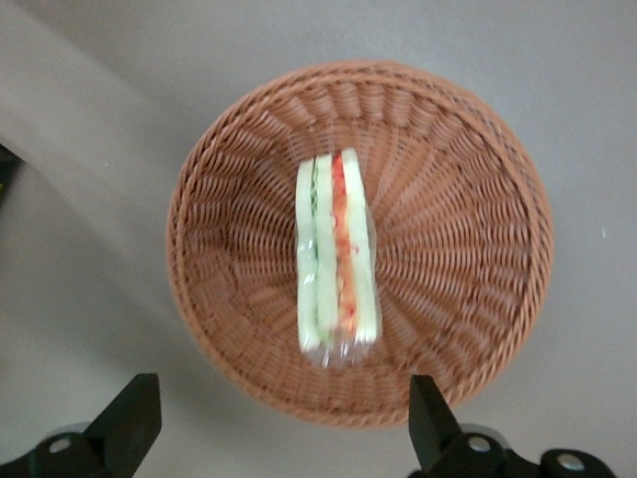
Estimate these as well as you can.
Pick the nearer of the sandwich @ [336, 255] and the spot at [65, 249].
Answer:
sandwich @ [336, 255]
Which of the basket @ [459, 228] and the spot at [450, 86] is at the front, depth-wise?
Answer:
spot at [450, 86]
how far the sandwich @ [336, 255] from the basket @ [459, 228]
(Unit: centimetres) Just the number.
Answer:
12.6
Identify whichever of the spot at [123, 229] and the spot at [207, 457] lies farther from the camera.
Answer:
spot at [207, 457]
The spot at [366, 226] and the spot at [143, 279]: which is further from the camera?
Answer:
spot at [143, 279]
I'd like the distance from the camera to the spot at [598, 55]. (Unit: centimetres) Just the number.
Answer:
32.0
